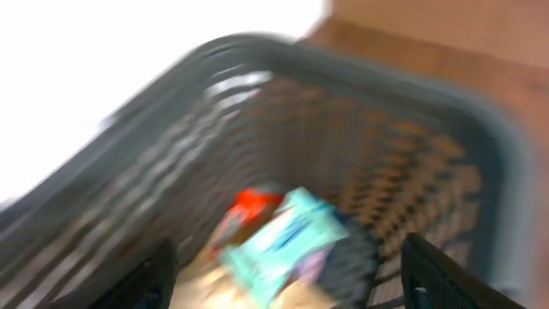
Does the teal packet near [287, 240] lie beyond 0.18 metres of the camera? Yes
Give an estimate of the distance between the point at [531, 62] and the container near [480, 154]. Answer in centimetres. 65.5 centimetres
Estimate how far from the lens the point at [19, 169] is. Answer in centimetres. 28.4 centimetres
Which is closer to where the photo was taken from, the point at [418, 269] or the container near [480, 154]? The point at [418, 269]
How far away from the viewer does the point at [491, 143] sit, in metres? 0.206 metres
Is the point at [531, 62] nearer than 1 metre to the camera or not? Yes
